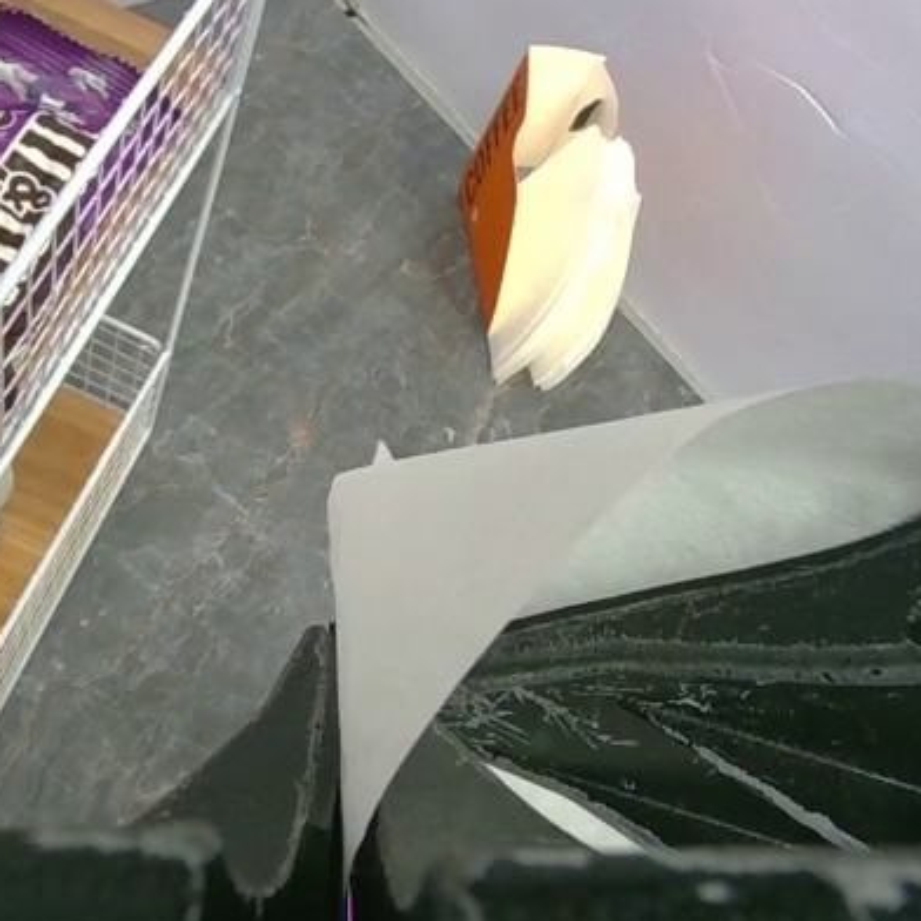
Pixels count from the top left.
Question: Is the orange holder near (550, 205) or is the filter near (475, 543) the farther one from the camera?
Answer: the orange holder

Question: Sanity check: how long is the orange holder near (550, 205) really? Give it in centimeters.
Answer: 19.8 centimetres

